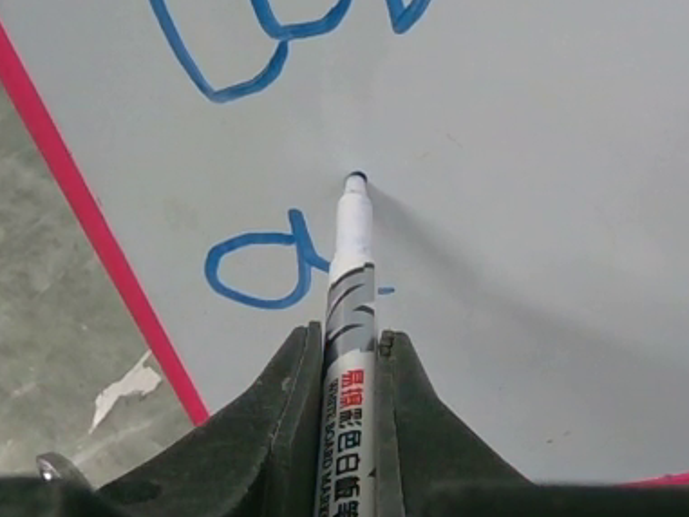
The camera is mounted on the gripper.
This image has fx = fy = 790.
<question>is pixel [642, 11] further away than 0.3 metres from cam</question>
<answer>no</answer>
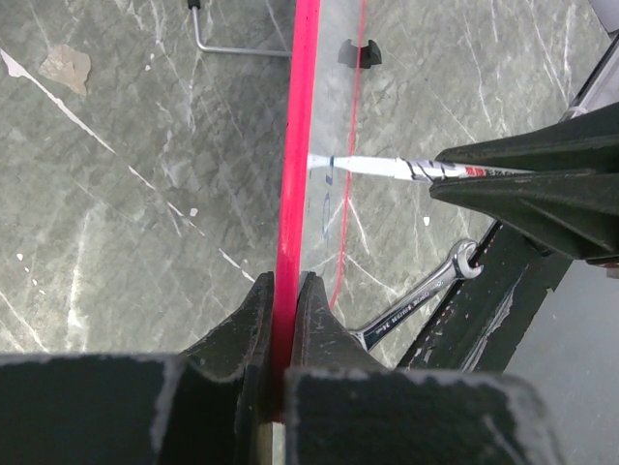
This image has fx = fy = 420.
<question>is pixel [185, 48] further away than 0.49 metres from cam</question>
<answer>no</answer>
